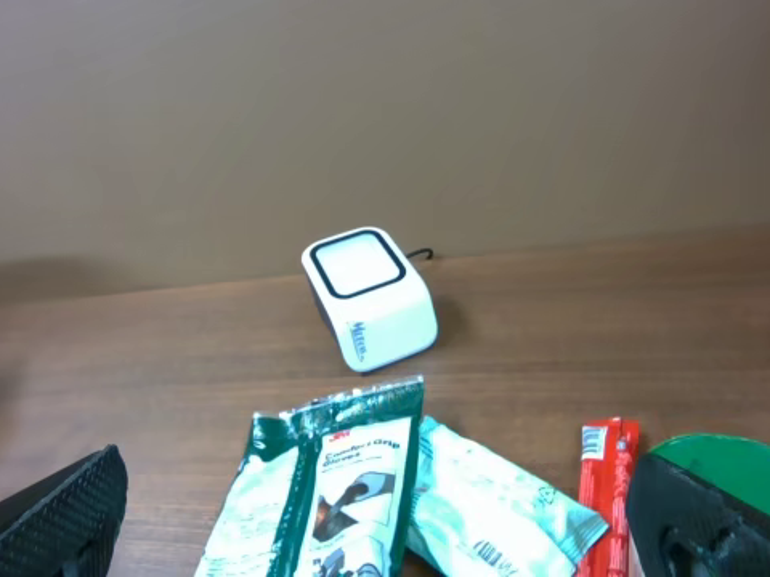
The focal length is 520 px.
Is the white square scanner still farther away than 20 cm along the line the tool tip is pointing?
Yes.
Is the packet at [315, 512] still farther away than 30 cm along the line the tool tip is pointing?
No.
Shift needed to aim at the packet at [315, 512], excluding any forward motion in centimetres?
3.5 cm to the left and 16.5 cm down.
Q: lateral offset of the white square scanner from the end effector's fingertips. Report lengths in centimetres.
0.5 cm to the left.
